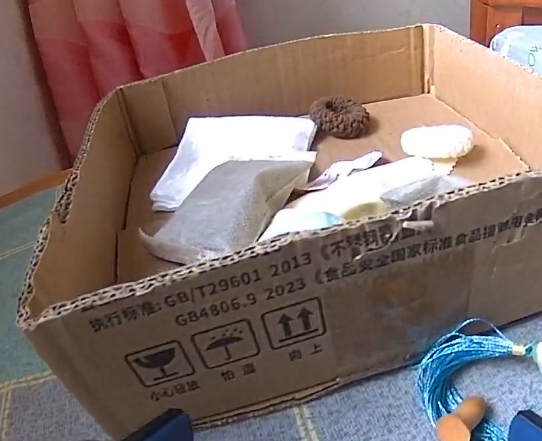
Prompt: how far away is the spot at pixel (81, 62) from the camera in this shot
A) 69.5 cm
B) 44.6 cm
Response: A

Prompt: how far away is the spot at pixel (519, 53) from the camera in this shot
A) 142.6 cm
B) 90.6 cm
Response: B

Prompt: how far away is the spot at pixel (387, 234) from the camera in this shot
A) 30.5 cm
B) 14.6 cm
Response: B

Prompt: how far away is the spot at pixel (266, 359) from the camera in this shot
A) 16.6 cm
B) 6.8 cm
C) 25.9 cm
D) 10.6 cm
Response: A

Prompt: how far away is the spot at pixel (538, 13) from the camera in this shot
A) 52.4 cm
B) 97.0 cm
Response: B

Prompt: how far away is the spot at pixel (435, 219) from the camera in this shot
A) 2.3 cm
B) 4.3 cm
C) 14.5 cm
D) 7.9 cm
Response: C

